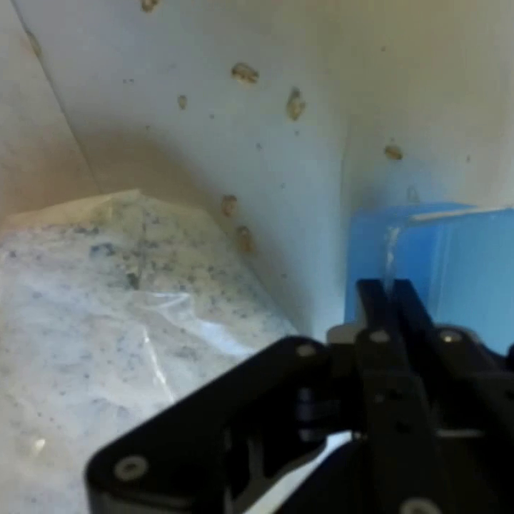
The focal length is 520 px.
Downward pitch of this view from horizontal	66 degrees
